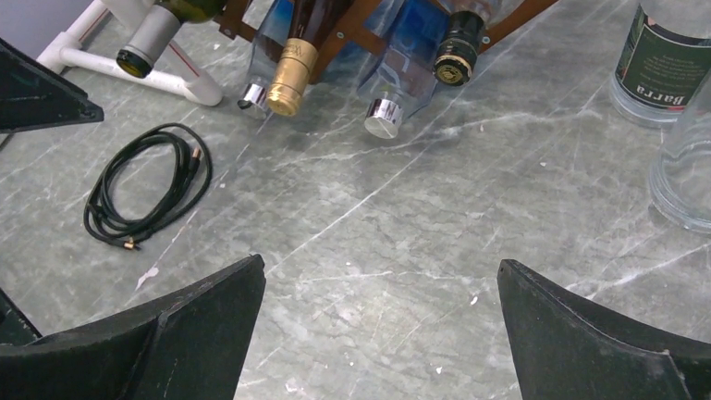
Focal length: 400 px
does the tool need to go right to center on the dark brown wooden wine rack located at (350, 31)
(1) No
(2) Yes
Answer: 1
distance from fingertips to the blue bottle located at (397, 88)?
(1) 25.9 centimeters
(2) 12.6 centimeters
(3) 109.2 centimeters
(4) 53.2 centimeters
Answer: 1
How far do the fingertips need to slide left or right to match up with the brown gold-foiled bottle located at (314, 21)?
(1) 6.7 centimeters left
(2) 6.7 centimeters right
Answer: 1
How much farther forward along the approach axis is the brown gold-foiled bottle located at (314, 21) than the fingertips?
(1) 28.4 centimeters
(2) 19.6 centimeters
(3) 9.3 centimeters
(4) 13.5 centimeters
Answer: 1
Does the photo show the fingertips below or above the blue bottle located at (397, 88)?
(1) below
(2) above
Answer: 1
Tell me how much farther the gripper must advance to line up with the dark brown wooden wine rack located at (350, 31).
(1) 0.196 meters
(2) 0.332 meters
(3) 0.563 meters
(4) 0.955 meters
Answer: 2
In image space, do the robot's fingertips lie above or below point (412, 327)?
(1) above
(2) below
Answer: 1
